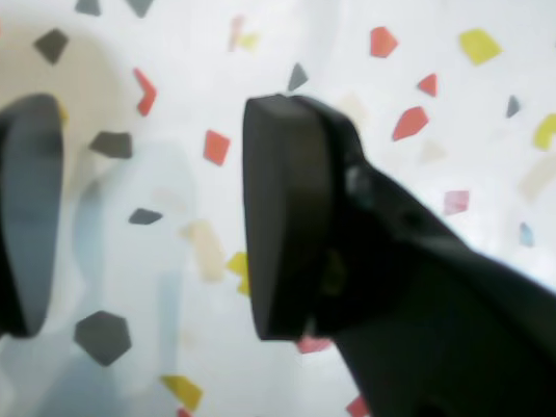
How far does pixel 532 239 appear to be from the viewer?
0.618ft

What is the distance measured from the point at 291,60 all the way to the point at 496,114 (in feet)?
0.212

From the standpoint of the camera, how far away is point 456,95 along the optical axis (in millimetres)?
172

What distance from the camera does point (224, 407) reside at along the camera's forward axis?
0.159 m

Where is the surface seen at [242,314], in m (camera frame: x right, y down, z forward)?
(-0.010, 0.029, 0.158)

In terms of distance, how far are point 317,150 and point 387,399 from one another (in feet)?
0.125

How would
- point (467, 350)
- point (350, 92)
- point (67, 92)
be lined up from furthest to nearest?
point (350, 92)
point (67, 92)
point (467, 350)

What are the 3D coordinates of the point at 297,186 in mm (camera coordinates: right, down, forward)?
(2, -3, 85)

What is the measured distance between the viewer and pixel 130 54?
137 mm

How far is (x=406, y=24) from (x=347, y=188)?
9.4cm

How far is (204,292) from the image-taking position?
153 mm

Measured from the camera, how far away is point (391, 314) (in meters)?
0.087

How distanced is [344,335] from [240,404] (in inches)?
2.89

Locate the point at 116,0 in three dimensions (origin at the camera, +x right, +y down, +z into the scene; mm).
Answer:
(-40, -52, 133)

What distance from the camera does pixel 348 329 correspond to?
3.86 inches

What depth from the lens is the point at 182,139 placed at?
5.71 inches

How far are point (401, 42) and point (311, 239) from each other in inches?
3.81

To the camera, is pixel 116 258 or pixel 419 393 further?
pixel 116 258

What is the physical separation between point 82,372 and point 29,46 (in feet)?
0.278

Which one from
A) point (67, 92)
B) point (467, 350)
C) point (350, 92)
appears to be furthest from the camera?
point (350, 92)

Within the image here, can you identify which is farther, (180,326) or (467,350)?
(180,326)

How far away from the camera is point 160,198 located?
145 millimetres

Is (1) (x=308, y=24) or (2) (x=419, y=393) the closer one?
(2) (x=419, y=393)
